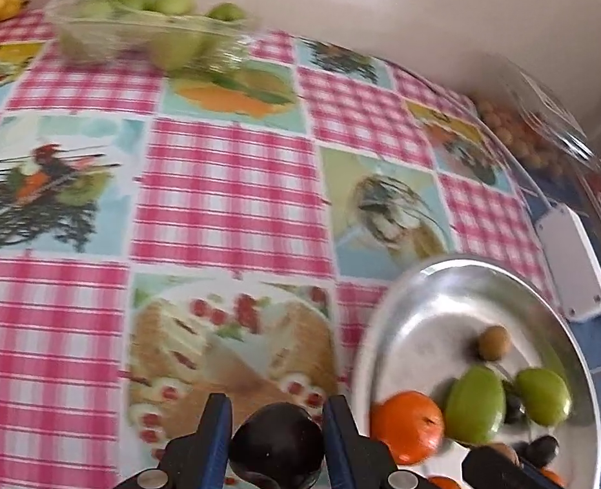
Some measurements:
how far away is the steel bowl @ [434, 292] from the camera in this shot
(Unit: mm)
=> 252 millimetres.
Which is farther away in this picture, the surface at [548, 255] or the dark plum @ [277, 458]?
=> The surface at [548, 255].
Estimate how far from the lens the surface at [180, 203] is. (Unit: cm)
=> 23.9 centimetres.
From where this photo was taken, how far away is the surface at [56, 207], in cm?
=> 20.8 centimetres.
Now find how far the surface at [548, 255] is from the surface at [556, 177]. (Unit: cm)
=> 18.4 centimetres.
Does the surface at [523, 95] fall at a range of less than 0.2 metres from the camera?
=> No.
